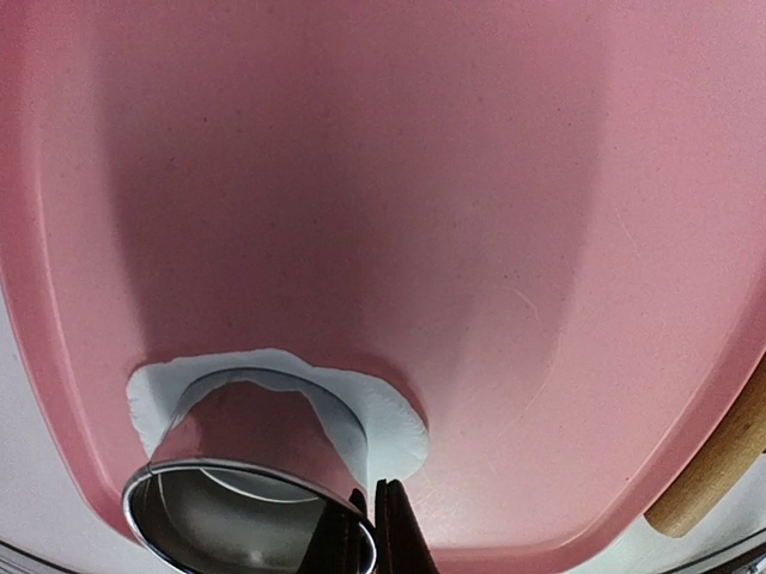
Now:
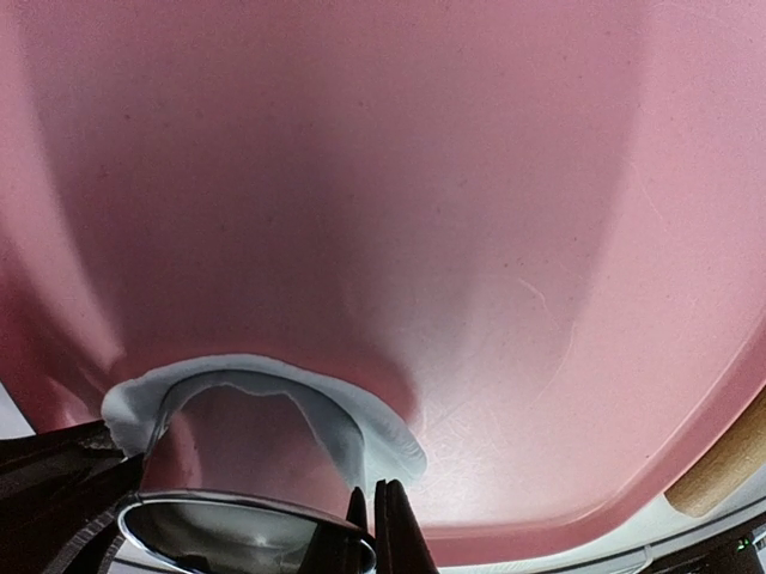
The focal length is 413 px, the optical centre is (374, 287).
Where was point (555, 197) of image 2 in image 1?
[546, 220]
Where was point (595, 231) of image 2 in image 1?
[578, 250]
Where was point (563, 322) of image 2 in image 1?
[551, 332]
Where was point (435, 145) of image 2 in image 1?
[453, 171]
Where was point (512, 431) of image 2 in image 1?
[504, 441]
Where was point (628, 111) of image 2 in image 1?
[606, 151]
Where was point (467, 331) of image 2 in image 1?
[469, 337]
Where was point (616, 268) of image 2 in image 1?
[597, 284]
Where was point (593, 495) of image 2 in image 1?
[576, 518]
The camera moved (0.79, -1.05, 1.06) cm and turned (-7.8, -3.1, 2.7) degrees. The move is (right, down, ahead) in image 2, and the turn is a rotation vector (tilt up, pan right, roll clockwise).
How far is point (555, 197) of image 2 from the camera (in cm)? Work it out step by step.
Same point in image 1: (546, 220)
Lens distortion: too large to triangulate
Estimated depth ≈ 6.1 cm
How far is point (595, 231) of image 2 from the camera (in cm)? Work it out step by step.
Same point in image 1: (578, 250)
Lens distortion: too large to triangulate
Estimated depth ≈ 6.5 cm
